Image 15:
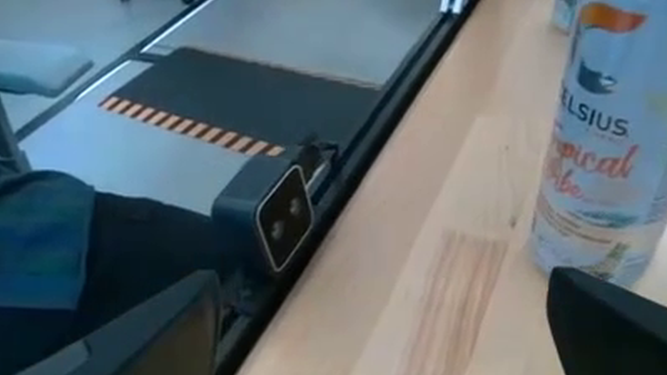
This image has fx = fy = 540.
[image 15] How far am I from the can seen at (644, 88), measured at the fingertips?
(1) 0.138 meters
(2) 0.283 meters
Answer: (1) 0.138 meters
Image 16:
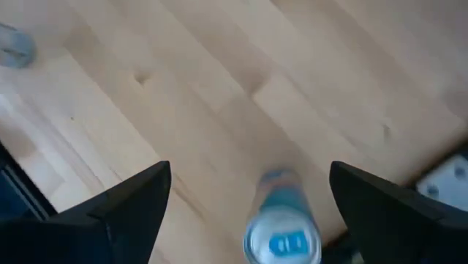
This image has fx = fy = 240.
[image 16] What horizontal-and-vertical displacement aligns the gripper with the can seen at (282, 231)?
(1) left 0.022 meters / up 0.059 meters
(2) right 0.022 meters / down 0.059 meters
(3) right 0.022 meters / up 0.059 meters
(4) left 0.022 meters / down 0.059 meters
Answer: (2) right 0.022 meters / down 0.059 meters
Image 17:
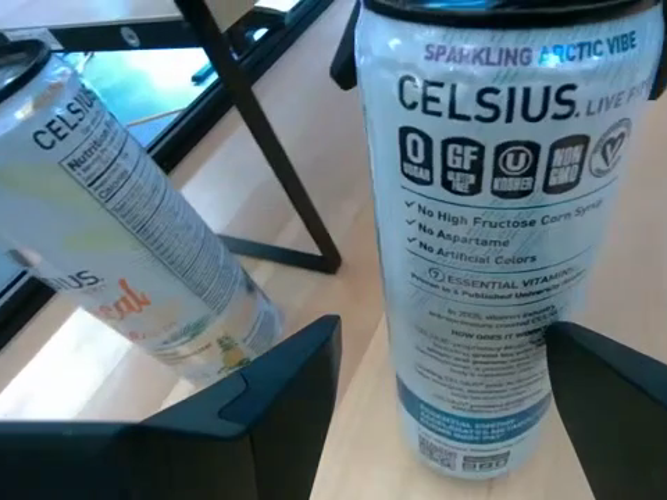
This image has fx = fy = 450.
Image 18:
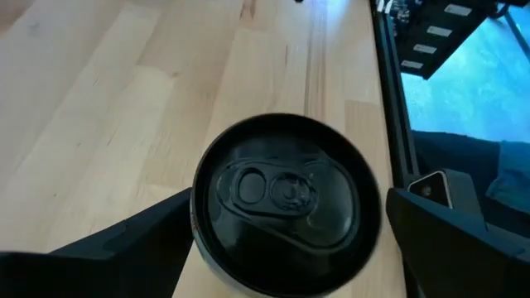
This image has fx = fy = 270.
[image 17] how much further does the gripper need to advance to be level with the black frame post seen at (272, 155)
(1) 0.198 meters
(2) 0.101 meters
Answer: (2) 0.101 meters
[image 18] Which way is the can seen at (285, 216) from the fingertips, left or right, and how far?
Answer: left 0.005 meters
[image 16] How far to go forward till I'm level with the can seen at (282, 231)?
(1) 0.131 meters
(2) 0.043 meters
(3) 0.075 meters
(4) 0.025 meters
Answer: (4) 0.025 meters
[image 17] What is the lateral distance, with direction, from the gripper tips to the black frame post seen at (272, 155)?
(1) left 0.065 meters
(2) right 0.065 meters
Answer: (1) left 0.065 meters
